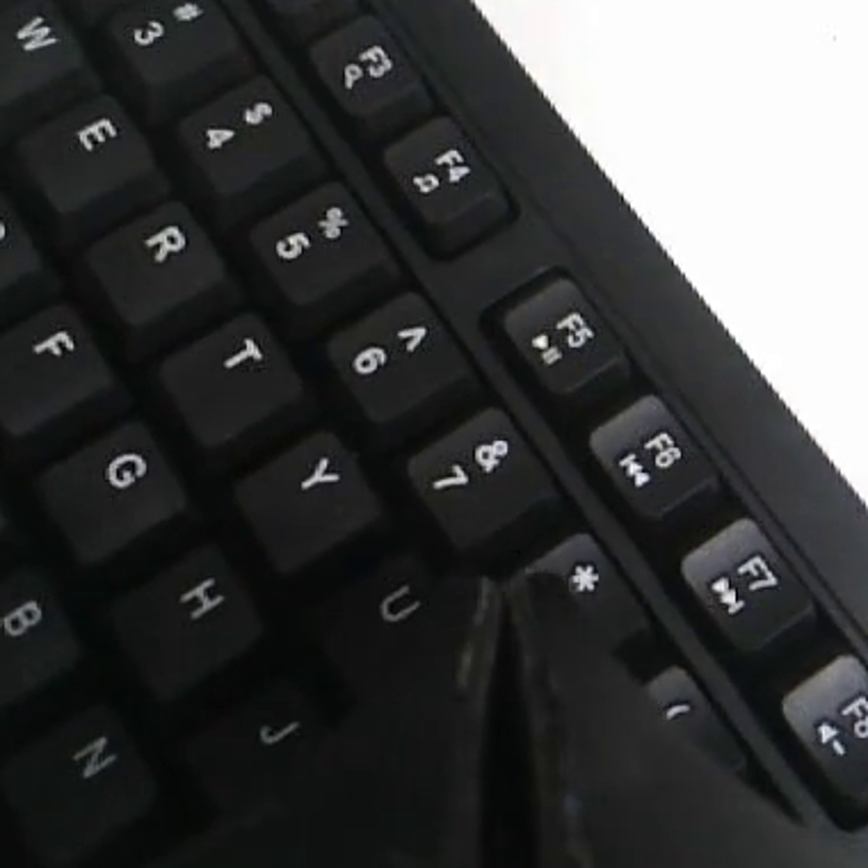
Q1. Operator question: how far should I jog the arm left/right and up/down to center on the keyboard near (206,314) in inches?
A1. 1.5 inches left / 1.3 inches up

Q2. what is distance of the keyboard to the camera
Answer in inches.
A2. Approx. 5.7 inches

